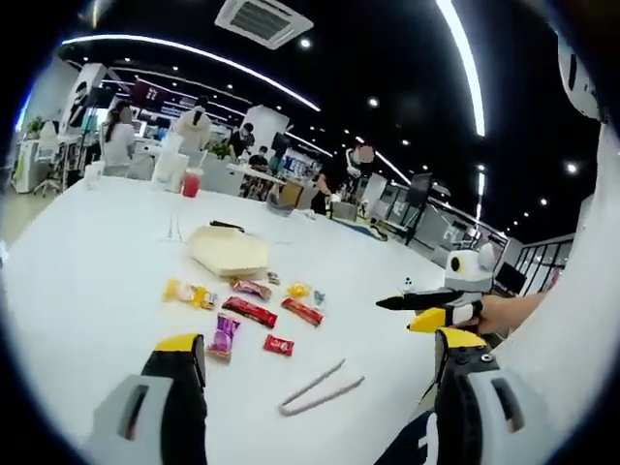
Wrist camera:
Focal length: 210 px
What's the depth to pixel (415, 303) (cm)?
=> 28.7 cm.
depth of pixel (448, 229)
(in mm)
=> 5094 mm.
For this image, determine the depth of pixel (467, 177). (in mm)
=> 4041 mm.
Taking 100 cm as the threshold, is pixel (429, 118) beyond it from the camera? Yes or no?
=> Yes.
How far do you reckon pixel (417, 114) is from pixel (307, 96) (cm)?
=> 239.2 cm.
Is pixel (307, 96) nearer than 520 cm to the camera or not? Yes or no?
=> Yes.
